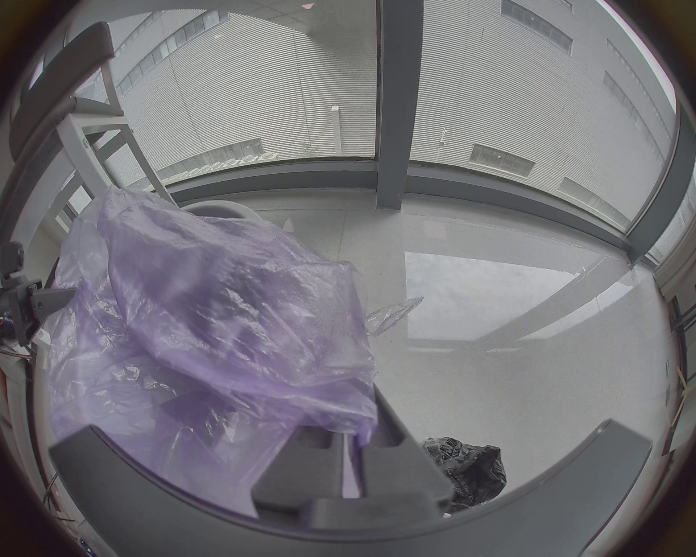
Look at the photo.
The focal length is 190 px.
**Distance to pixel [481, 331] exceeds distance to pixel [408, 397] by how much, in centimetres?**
4.2

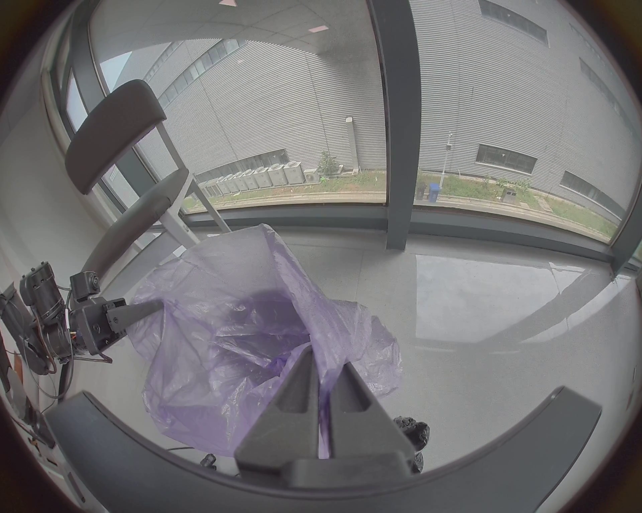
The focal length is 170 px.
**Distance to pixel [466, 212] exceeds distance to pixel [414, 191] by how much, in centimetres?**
12.0

